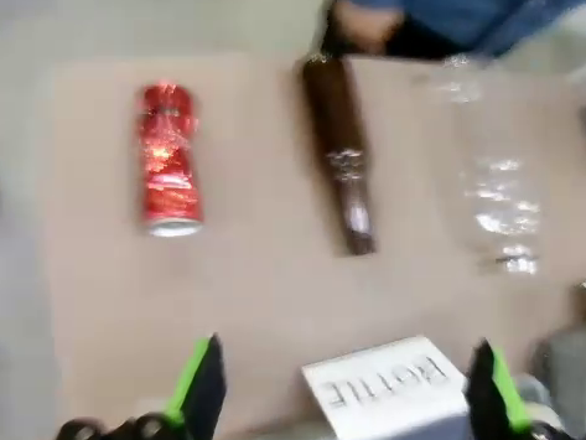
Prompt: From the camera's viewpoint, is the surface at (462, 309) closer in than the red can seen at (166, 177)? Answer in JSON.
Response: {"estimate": false}

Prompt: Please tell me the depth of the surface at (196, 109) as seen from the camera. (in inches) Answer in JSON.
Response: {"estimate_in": 16.9}

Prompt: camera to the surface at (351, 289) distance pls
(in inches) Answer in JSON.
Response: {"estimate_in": 16.8}

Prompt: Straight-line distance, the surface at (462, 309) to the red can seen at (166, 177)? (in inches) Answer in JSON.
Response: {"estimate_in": 12.8}

